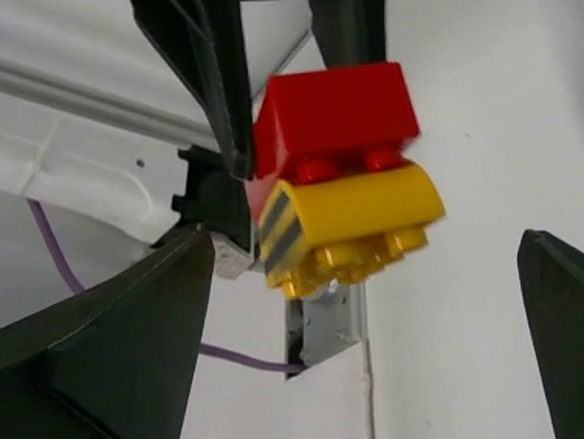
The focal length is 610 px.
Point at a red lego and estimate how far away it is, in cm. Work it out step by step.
Pixel: (336, 123)
Edge pixels: (303, 74), (338, 177)
Size in the image = √((338 - 303)² + (177 - 74)²) = 109 px
Physical size ≈ 2.4 cm
Distance = focal length × physical size / size in the image = 610 × 2.4 / 109 = 13.4 cm
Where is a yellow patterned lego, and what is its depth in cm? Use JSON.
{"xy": [343, 228], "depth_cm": 12.8}
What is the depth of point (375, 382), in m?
0.467
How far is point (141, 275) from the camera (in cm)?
11.0
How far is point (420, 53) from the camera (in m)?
0.548
